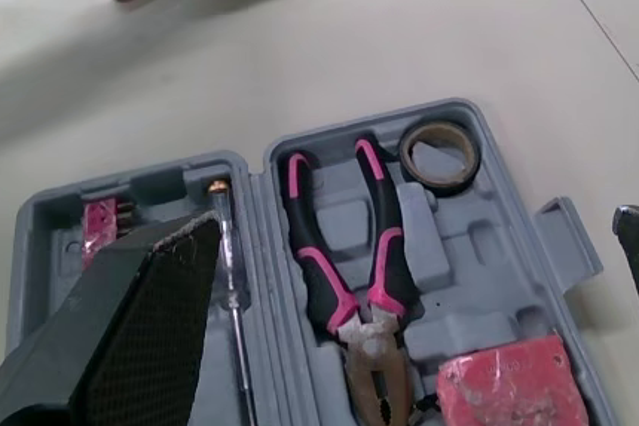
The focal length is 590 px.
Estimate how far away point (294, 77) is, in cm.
36.0
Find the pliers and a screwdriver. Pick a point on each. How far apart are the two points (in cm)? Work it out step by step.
Pliers: at (375, 358), depth ≈ 25.4 cm
Screwdriver: at (220, 196), depth ≈ 30.3 cm
Offset in the image plane ≈ 10.5 cm
Depth offset = 30.3 − 25.4 = 4.9 cm
Straight-line distance = √(offset in the image plane² + depth offset²) = √(10.5² + 4.9²) = 11.6 cm
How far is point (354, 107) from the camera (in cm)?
34.6
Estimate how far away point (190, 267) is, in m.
0.088
